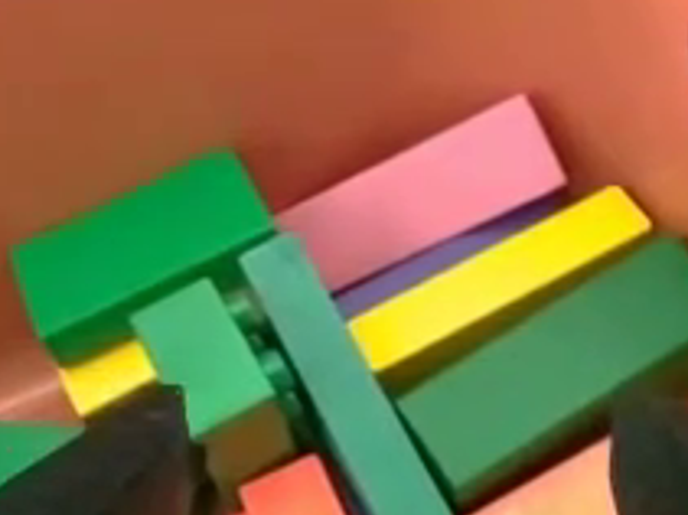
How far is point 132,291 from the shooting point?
22.8 cm

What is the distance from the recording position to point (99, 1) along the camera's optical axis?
8.03 inches

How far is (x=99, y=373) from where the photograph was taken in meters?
0.230

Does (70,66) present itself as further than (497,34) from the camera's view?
No

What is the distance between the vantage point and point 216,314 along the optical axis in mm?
219

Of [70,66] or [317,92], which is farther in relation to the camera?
[317,92]

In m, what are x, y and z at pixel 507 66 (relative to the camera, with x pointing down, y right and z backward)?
(-0.046, 0.039, -0.258)

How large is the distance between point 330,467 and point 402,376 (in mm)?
26

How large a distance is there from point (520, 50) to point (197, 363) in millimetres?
107

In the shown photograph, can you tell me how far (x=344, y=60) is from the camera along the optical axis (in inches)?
9.60

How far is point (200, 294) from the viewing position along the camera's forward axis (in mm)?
221

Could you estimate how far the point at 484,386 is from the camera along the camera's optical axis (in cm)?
22.2

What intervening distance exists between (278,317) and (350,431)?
29 millimetres

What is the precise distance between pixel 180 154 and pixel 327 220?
4.1 cm

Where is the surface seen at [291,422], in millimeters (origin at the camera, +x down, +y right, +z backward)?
(35, -12, -226)

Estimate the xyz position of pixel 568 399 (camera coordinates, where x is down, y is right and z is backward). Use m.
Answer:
(0.029, 0.046, -0.220)

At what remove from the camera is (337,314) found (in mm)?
228

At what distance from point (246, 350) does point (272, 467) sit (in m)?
0.031

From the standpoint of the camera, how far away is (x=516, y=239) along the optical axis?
0.241 meters

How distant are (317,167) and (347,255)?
0.082ft
